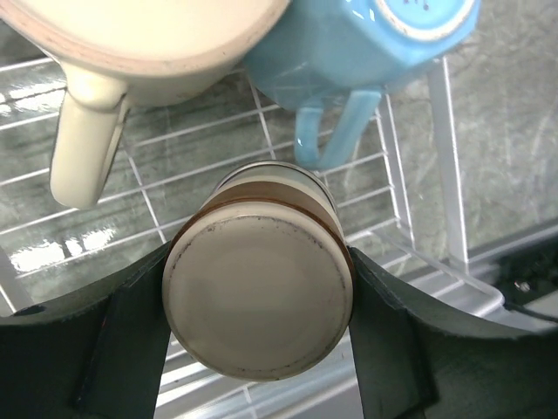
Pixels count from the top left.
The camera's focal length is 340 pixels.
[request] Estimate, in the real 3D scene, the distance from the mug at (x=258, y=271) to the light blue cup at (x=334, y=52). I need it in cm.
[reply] roughly 8.5 cm
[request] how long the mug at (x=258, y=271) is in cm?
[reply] roughly 9.3 cm
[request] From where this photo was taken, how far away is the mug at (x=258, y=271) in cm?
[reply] roughly 11.0 cm
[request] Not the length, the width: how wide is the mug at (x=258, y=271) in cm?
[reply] roughly 6.2 cm
